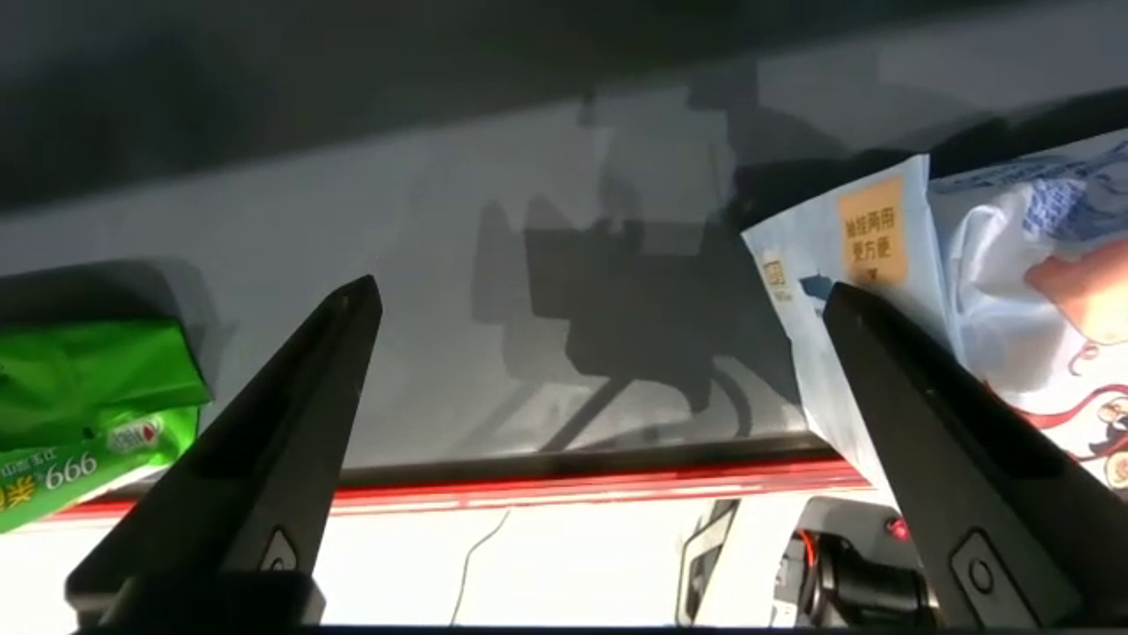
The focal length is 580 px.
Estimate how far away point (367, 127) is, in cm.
23.8
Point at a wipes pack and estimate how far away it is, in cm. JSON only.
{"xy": [996, 302], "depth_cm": 9.8}
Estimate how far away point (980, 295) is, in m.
0.098
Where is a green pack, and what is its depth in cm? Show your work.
Pixel: (89, 415)
Edges: (100, 321), (104, 490)
Size in pixels = √((104 − 100)² + (490 − 321)²) = 169 px
True size ≈ 6.5 cm
Distance = focal length × true size / size in pixels = 580 × 6.5 / 169 = 22.3 cm
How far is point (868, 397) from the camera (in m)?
0.111
